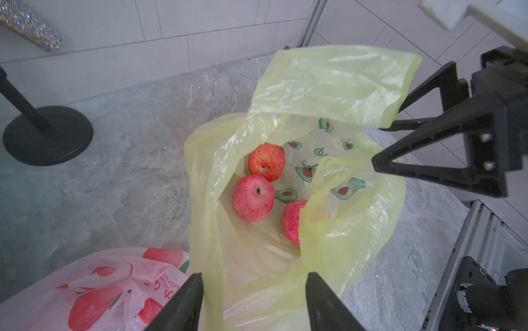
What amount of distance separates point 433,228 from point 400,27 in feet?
1.635

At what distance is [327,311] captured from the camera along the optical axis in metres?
0.067

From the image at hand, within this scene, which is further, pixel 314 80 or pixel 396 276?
pixel 396 276

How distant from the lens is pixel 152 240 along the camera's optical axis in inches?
11.17

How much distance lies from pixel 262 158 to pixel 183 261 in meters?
0.180

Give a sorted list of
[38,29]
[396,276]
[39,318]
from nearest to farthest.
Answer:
1. [39,318]
2. [38,29]
3. [396,276]

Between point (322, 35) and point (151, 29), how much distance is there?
550 millimetres

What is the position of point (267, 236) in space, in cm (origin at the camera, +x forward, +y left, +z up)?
(32.5, -2.0, -10.7)

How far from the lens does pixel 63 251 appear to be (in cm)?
25.2

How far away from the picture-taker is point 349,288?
32.8 cm

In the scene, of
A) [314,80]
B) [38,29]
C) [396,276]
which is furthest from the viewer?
[396,276]

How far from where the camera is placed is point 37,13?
0.275 meters

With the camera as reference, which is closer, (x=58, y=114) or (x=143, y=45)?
(x=58, y=114)

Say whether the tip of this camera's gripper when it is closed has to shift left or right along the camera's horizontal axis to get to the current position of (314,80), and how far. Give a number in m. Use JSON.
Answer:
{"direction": "right", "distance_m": 0.038}

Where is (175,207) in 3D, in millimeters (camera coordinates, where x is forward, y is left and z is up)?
(314, 140, -56)

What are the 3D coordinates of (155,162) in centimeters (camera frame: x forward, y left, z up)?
(34.1, 18.9, 1.8)

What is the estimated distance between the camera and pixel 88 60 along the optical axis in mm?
348

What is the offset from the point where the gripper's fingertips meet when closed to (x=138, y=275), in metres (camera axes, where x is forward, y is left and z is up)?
(0.133, 0.145, -0.069)

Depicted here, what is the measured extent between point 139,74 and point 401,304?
69.4cm

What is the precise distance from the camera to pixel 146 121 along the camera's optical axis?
0.376m

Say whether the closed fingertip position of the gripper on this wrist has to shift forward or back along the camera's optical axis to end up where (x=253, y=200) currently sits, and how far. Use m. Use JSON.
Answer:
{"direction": "forward", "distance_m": 0.188}

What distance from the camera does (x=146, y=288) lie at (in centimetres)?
22.9

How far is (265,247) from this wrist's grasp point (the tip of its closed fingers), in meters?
0.233

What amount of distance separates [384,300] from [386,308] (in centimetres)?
1.2

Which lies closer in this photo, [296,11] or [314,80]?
[314,80]

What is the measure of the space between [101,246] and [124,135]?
0.614 ft

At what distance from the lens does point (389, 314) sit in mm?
324
